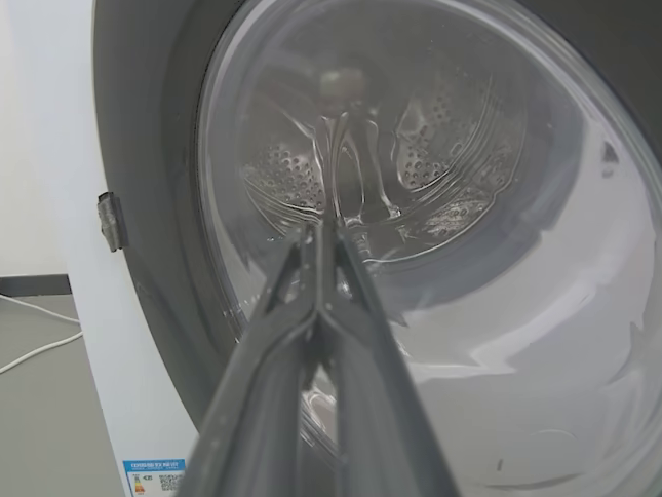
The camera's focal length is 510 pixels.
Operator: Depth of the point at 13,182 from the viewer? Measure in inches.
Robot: 39.4 inches
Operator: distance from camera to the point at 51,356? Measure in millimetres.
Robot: 962 millimetres
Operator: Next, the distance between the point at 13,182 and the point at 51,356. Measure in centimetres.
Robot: 35.9 centimetres
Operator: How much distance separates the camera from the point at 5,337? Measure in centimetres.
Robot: 101.4 centimetres
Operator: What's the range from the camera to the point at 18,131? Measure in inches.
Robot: 37.2 inches
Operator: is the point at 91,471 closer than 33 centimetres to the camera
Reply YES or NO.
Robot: NO
